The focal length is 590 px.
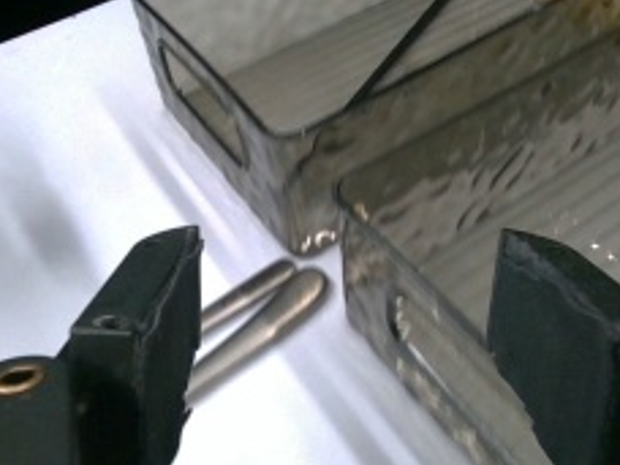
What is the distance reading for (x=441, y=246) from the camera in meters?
0.27

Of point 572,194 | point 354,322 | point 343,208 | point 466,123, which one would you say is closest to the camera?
point 343,208

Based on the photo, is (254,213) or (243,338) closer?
(243,338)

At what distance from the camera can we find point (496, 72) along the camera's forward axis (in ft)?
0.85

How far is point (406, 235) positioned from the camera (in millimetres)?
241

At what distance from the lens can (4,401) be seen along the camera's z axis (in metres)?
0.06

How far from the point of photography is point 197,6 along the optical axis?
327mm

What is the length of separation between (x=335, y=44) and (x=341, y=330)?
0.20 m

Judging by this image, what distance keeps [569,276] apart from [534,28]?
0.21 m

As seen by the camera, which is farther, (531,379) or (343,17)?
(343,17)

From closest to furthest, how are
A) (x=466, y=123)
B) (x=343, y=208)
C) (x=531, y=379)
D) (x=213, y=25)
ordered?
(x=531, y=379) → (x=343, y=208) → (x=466, y=123) → (x=213, y=25)

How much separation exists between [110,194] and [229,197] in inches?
2.58

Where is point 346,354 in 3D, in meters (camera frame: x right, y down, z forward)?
(0.014, 0.049, 0.238)

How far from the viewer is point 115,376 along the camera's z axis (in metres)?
0.07

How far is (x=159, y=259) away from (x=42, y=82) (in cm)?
34.7

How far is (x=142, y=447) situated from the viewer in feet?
0.23

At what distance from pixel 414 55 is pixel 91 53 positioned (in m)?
0.22

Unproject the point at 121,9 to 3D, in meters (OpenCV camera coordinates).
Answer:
(-0.140, -0.165, 0.430)

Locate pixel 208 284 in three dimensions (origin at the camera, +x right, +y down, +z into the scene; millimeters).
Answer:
(-46, 23, 267)

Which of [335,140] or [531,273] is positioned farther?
[335,140]

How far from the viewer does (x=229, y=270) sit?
0.886 ft

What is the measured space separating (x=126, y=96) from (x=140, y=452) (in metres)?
0.33

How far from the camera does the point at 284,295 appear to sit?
0.828 ft
